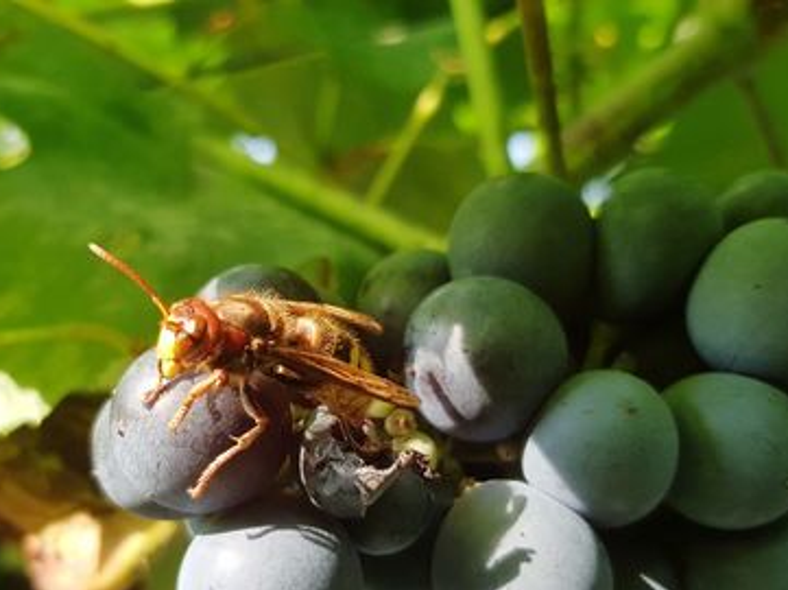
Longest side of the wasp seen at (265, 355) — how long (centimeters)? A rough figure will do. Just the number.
3
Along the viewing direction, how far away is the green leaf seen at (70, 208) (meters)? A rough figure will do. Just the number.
0.26
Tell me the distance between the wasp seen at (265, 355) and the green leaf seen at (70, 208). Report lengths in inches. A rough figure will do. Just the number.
3
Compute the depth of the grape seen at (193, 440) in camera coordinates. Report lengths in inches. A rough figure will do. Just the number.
7
